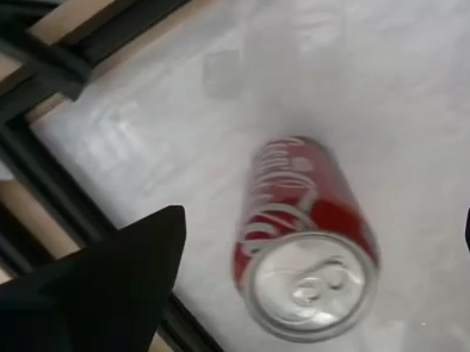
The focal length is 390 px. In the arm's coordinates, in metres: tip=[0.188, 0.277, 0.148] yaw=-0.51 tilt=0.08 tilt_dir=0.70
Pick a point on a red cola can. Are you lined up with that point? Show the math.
Red cola can: pixel (304, 264)
Where the gripper would land: (295, 120)
Gap right in the image ≈ -0.002 m
Gap up in the image ≈ -0.035 m
Image right, in the arm's axes = (cos(yaw), sin(yaw)) = (cos(-0.51), sin(-0.51)) = (0.873, -0.488)
Image up, in the arm's axes = (-sin(yaw), cos(yaw)) = (0.488, 0.873)
Move = gap right × image right + gap up × image up = -0.002 × (0.873, -0.488) + (-0.035) × (0.488, 0.873) = (-0.019, -0.030) m
Target = tip + move = (0.188, 0.277) + (-0.019, -0.030) = (0.169, 0.247) m
Length of the move = √((-0.019)² + (-0.030)²) = 0.036 m
Lined up (within 0.02 m)? 0.036 ≥ 0.02, so no
